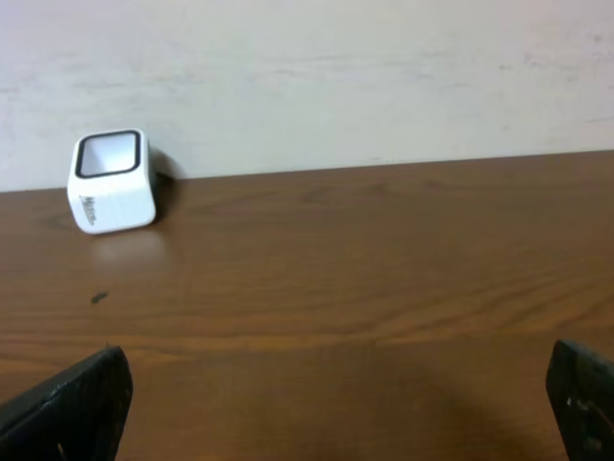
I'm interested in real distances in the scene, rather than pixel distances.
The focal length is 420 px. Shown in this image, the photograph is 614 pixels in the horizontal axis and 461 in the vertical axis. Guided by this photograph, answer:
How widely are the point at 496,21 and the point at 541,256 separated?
0.311m

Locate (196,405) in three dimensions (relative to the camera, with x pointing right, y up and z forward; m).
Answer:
(-0.074, -0.118, 0.283)

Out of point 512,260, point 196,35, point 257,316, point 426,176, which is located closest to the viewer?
point 257,316

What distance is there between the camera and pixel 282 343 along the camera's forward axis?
323 millimetres

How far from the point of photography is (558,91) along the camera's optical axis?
54.6 cm

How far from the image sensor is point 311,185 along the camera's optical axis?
565 millimetres

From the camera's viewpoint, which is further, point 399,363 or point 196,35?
point 196,35

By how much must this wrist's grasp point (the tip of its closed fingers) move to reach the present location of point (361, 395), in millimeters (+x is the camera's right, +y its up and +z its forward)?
(31, -76, 181)

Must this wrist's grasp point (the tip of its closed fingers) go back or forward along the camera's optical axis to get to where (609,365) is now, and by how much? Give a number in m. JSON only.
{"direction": "back", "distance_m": 0.020}

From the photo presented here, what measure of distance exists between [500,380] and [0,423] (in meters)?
0.284

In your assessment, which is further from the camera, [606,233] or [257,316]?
[606,233]

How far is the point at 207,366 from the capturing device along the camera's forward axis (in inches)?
12.24

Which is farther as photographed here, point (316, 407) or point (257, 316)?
point (257, 316)

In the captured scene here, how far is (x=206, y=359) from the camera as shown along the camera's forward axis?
31.7 centimetres

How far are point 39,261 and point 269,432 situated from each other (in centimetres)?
33.9

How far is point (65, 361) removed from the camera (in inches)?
12.95

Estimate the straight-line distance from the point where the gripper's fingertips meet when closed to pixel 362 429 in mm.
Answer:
186

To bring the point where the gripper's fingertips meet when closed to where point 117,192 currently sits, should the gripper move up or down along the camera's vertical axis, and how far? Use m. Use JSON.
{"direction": "up", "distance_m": 0.076}

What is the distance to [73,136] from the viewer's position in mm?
587

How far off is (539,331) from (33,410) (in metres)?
0.329

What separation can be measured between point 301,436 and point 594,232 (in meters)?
0.364

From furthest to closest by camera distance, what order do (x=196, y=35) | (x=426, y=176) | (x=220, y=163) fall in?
(x=220, y=163) → (x=426, y=176) → (x=196, y=35)

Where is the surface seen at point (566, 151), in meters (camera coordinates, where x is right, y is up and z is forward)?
(0.386, 0.117, 0.591)

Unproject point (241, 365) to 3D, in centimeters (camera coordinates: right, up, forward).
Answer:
(-4.8, -9.9, 30.9)

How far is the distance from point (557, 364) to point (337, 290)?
28.5 centimetres

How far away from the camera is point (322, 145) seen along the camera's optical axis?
588 millimetres

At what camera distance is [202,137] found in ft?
1.920
